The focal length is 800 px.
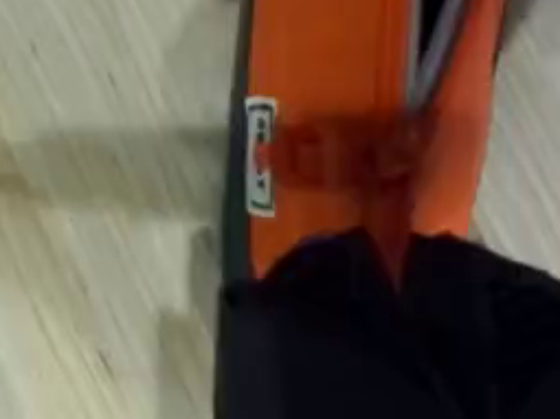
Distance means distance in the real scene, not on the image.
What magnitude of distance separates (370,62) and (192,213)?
119mm

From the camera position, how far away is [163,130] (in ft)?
0.962

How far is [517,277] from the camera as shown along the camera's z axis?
18.0cm

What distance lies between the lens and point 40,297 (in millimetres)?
293

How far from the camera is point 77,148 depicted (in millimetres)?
292

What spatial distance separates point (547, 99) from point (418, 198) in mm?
127

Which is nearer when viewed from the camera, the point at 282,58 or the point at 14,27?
the point at 282,58

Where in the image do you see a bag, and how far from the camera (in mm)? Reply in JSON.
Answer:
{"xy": [341, 7], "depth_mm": 201}

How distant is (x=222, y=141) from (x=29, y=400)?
12.1 centimetres

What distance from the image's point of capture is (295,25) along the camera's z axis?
0.212 m

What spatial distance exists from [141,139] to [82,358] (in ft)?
0.279

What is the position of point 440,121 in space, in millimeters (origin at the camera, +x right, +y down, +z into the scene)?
(38, -21, 195)

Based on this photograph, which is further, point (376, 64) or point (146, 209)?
point (146, 209)

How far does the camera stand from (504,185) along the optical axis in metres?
0.300

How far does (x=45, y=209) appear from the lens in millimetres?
292

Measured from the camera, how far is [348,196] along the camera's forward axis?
0.197 meters

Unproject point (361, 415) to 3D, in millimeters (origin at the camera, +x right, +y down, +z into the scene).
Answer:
(13, 34, 133)
